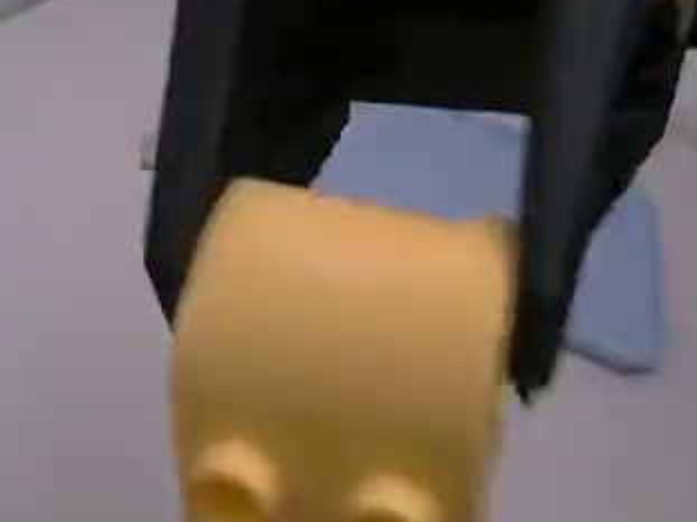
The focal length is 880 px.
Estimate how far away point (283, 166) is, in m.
0.120
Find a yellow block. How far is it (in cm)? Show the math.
Location: (337, 379)
Opposite edges: (173, 406), (494, 458)
Apparent size = sqrt((494 - 173)^2 + (458 - 406)^2) = 325 px
Physical size ≈ 3.0 cm
Distance from the camera = focal length * physical size / apparent size = 880 * 3.0 / 325 = 8.1 cm
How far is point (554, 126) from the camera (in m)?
0.083
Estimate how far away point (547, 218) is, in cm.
8.0
